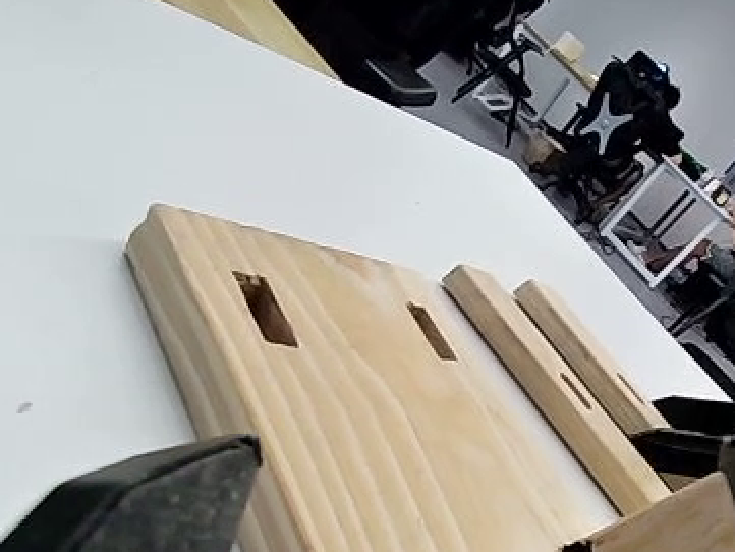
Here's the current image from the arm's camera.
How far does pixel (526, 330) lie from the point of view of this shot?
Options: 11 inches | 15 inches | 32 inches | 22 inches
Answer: 15 inches
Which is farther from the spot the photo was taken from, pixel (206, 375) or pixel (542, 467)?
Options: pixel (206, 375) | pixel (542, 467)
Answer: pixel (542, 467)
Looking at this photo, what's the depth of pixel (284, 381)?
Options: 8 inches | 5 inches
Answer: 8 inches
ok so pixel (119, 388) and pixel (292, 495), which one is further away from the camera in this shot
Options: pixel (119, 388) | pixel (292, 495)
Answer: pixel (119, 388)
